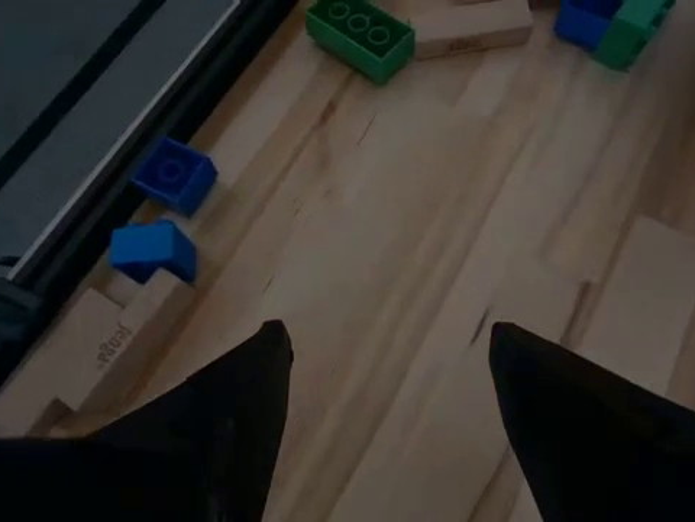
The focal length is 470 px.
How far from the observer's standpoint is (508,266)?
24.7cm

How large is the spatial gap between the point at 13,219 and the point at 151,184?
1.269 metres

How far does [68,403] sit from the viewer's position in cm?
21.4

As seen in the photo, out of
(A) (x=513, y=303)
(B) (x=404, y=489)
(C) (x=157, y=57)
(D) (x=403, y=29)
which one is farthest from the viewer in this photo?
(C) (x=157, y=57)

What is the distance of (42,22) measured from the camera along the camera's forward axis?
149.1 cm

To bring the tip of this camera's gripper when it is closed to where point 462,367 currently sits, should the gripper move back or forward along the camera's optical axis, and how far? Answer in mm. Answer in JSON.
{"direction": "forward", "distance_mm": 122}

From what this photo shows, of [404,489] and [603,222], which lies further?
[603,222]

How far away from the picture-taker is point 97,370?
218mm

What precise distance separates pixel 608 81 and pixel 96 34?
1.617 m

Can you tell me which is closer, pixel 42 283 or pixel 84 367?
pixel 84 367

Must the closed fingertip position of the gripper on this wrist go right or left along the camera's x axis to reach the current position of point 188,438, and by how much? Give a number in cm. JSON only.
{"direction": "left", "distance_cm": 3.1}

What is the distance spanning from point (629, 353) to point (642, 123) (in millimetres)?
138

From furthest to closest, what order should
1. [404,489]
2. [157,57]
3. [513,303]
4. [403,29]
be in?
[157,57]
[403,29]
[513,303]
[404,489]

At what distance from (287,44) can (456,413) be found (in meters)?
0.251

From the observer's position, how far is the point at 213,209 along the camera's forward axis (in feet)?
0.891

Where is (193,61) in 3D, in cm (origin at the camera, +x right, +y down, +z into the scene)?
(-9.4, -12.1, 28.7)

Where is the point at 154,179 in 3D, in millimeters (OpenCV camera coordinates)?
(-106, -45, 260)

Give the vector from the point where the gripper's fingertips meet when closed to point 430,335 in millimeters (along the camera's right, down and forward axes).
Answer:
(30, 18, 128)

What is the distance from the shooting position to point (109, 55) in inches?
56.07

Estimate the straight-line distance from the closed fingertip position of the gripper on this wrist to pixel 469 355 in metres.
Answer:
0.136

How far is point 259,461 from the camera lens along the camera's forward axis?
3.15 inches

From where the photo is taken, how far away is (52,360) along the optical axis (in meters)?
0.229

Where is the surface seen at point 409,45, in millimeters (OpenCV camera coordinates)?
(38, -131, 285)

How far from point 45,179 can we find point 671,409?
1.524 m

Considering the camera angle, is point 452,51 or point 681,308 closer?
point 681,308

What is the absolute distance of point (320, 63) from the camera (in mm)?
303

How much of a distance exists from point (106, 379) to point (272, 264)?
97mm
